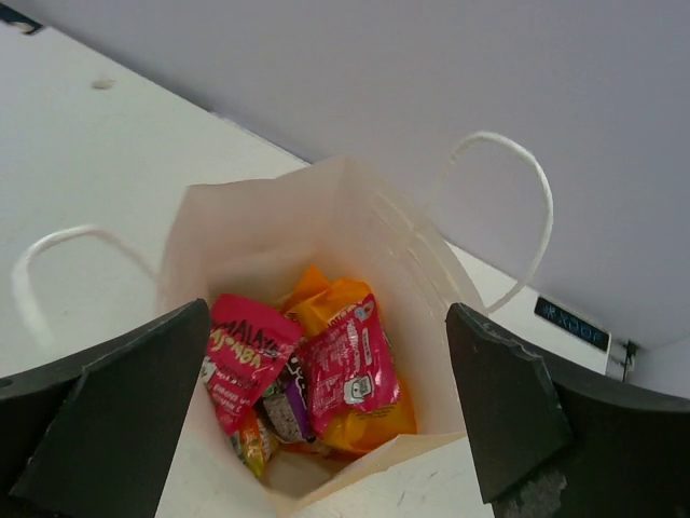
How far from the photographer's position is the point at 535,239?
535mm

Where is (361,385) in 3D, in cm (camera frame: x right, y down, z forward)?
(1.2, 9.1, 32.0)

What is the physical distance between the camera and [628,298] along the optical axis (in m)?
0.533

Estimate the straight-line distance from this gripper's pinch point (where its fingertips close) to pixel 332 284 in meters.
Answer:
0.233

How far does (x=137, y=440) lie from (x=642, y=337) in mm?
660

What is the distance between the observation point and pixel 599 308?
569 mm

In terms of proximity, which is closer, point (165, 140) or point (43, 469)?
point (43, 469)

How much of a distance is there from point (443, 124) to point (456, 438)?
36.2 cm

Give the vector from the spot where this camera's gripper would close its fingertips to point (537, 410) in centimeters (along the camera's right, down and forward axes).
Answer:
(4.3, 1.1, -6.9)

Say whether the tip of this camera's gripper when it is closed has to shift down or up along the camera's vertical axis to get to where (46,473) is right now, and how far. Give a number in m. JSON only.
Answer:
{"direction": "down", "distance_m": 0.018}

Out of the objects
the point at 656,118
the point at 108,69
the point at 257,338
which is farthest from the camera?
the point at 108,69

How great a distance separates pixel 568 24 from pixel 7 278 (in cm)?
62.6

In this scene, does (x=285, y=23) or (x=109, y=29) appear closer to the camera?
(x=285, y=23)

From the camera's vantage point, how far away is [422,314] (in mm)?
321

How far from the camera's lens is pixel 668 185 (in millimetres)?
406

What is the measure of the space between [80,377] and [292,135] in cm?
57.3

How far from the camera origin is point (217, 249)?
0.322 meters

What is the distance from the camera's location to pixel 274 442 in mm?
410

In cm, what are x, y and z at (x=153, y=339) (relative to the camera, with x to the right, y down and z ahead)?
(-4.8, 1.9, 10.6)

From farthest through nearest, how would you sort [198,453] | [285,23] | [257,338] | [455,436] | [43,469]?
[285,23]
[198,453]
[257,338]
[455,436]
[43,469]

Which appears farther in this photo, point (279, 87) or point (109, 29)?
point (109, 29)

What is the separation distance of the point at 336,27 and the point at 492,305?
38.7 cm

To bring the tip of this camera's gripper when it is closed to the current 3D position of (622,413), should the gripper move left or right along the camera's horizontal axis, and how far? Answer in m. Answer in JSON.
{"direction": "right", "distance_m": 0.044}

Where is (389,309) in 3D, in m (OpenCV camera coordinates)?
(0.038, 0.037, 0.361)

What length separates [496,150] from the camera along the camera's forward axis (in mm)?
470

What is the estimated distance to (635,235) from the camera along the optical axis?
0.463m

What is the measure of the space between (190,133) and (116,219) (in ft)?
0.572
